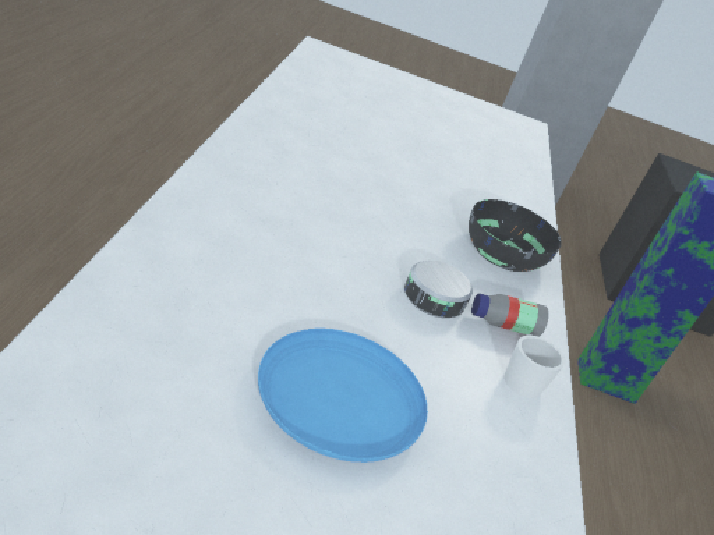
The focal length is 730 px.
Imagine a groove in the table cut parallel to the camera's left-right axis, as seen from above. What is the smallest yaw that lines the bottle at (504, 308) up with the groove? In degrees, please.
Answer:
~1 degree.
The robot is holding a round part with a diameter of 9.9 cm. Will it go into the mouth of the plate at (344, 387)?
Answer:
Yes.
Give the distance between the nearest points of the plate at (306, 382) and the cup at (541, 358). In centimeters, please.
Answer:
~12.8 cm.
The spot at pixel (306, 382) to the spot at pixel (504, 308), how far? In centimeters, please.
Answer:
~29.9 cm.
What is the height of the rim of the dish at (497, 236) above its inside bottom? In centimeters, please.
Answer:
~4.8 cm.
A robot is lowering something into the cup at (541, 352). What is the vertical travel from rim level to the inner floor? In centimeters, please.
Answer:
~4.8 cm.
